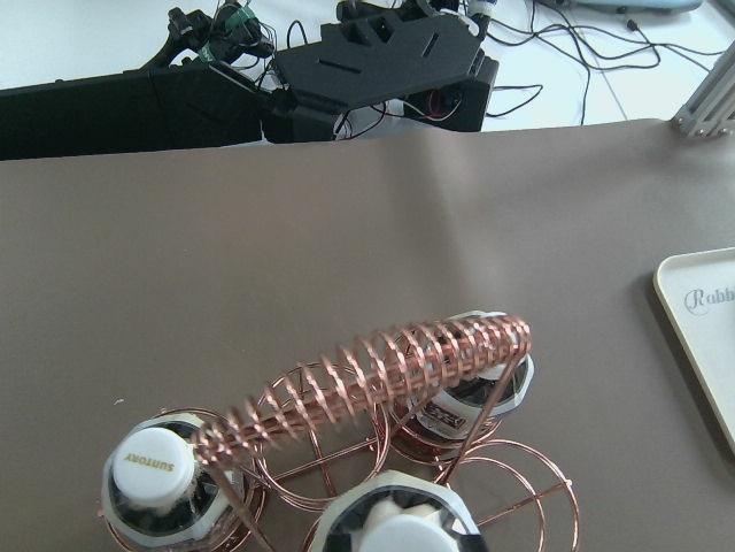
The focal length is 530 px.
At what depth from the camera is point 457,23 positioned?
2.464ft

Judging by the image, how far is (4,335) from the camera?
1.539 ft

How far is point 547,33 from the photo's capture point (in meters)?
0.937

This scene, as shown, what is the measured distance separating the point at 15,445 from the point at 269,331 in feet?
0.729

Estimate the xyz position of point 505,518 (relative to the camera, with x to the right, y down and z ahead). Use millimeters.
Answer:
(113, 195, 437)

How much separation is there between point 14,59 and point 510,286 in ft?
2.383

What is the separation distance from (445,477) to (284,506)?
0.428 feet

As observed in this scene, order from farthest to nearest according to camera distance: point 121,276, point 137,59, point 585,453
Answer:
1. point 137,59
2. point 121,276
3. point 585,453

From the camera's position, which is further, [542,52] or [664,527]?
[542,52]

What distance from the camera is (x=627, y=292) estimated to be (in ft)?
1.901

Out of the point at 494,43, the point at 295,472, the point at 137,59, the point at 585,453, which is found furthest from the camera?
the point at 494,43

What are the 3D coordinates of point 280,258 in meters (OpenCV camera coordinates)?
(-0.090, -0.022, 0.552)

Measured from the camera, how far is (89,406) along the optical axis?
0.450 metres

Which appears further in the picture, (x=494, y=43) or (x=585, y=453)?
(x=494, y=43)

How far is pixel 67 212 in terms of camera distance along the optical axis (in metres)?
0.544

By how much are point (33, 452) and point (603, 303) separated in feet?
1.797

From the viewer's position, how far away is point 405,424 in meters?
0.435

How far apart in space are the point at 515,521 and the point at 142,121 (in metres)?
0.598

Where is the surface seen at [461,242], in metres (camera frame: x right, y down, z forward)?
(0.103, -0.041, 0.590)

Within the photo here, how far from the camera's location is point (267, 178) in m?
0.605

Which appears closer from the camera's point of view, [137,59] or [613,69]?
[137,59]

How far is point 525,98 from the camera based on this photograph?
2.803ft

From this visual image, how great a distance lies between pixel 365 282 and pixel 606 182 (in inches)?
13.43
